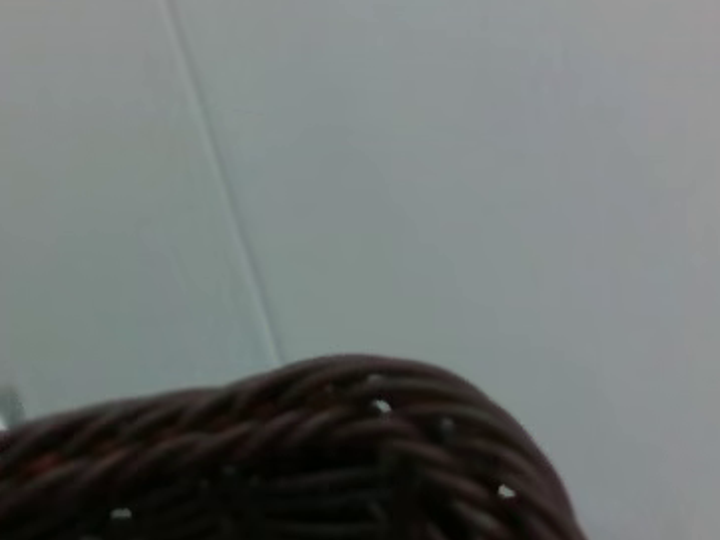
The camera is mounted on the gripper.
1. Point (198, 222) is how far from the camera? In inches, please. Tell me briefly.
In camera coordinates, point (198, 222) has a depth of 26.7 inches.
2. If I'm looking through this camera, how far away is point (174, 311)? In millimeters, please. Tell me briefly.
From the viewpoint of this photo, point (174, 311) is 700 millimeters away.
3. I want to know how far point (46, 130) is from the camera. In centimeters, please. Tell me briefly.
Point (46, 130) is at a depth of 76.4 centimeters.
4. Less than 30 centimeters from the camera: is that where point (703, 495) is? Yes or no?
No
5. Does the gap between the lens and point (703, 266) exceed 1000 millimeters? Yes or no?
No
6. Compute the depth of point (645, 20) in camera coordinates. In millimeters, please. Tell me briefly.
The camera is separated from point (645, 20) by 496 millimeters.
